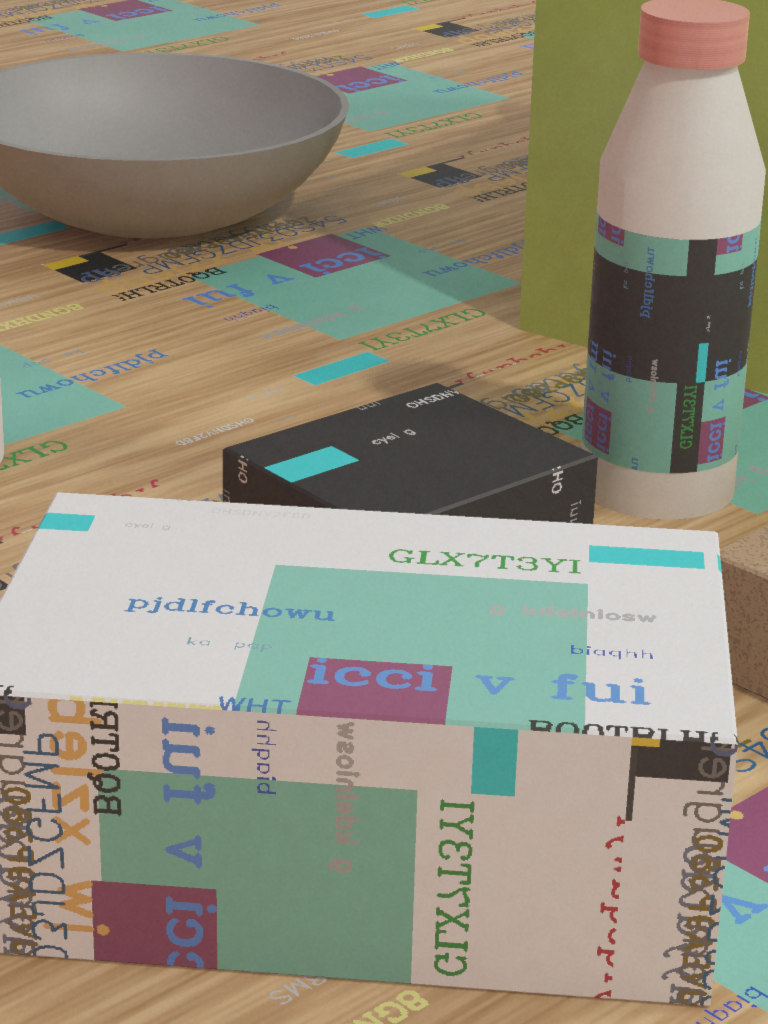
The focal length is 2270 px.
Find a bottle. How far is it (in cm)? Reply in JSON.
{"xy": [675, 269], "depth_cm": 63.8}
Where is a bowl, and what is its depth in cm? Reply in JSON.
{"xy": [161, 125], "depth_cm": 97.1}
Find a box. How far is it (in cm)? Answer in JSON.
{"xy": [367, 747], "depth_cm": 44.4}
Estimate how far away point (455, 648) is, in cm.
46.7
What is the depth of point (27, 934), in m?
0.471
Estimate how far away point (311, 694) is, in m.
0.449
